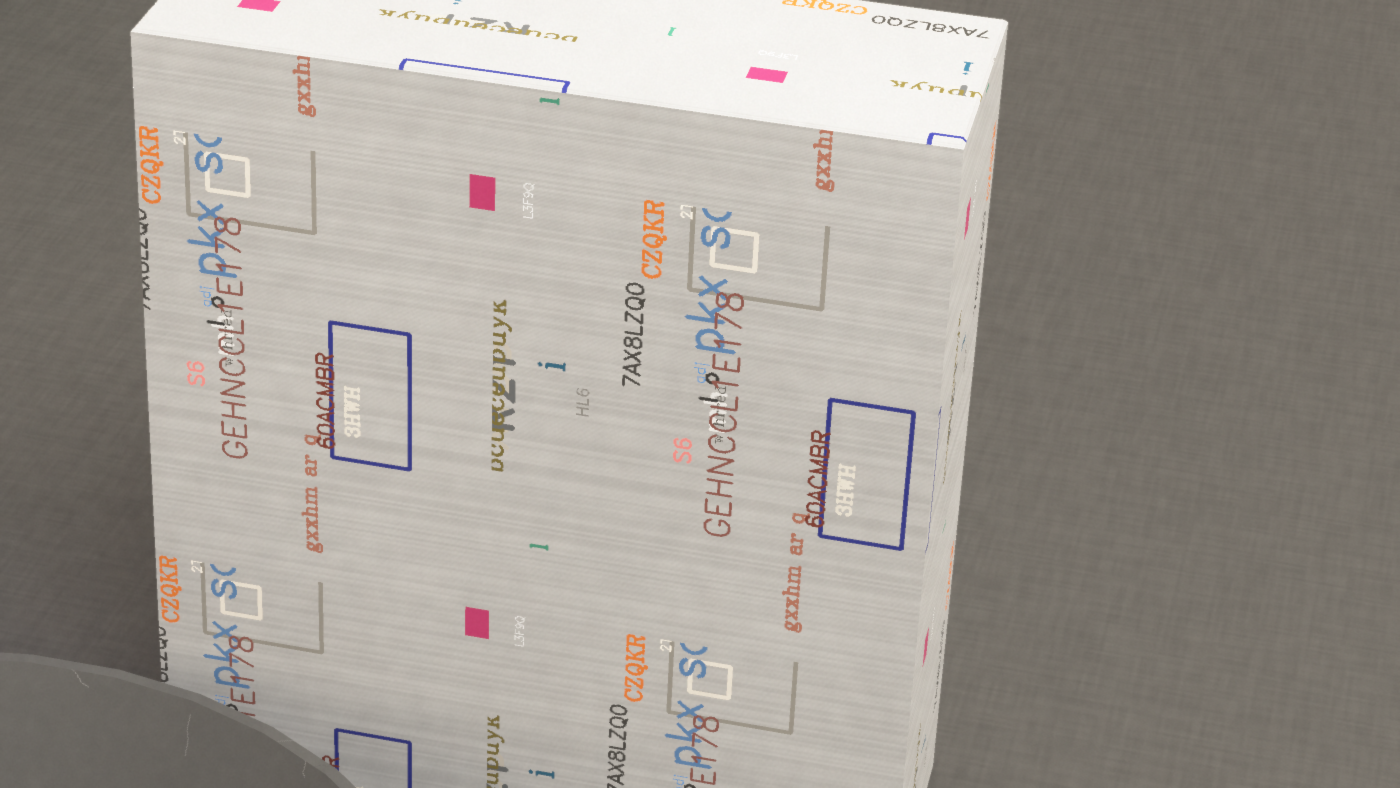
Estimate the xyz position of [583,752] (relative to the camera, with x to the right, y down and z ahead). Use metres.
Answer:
(-0.026, 0.081, 0.771)

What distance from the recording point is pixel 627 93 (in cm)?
68.5

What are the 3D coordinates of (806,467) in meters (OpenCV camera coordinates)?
(0.023, 0.016, 0.719)

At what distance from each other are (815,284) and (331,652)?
0.155 meters

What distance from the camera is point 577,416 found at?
72.5 centimetres

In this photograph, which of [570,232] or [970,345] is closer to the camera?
[570,232]

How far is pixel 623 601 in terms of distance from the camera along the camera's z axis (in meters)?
0.747

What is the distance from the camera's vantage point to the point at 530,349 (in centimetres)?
71.9

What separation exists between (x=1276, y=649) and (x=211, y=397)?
296 mm

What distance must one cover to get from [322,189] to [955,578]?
0.255m

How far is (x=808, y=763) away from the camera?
0.759 m

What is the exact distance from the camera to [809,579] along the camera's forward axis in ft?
2.405

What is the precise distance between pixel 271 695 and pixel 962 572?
207mm

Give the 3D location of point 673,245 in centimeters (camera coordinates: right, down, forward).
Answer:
(-0.5, -3.0, 69.8)

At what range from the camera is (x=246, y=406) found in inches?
29.24

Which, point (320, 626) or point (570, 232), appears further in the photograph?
point (320, 626)

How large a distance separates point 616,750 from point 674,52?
16.6cm

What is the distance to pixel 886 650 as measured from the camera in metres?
0.738

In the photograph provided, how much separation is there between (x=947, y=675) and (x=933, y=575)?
11.6cm

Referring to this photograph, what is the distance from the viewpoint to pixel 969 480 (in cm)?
93.9

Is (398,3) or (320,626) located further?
(320,626)
